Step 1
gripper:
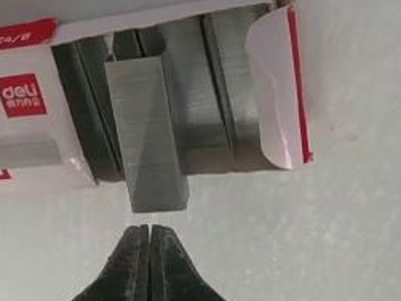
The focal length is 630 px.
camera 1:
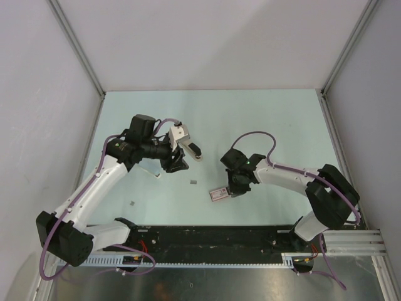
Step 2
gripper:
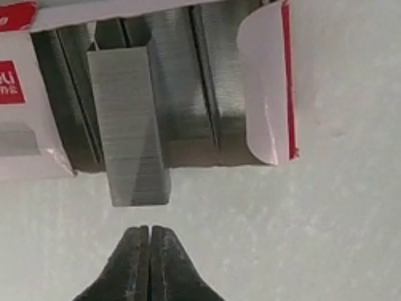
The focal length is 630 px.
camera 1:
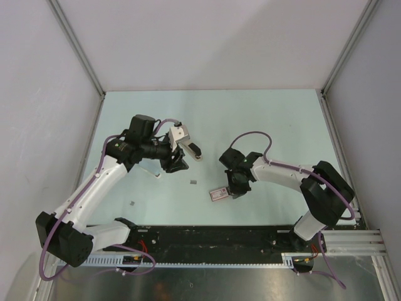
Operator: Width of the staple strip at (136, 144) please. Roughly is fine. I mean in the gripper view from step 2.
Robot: approximately 13 mm
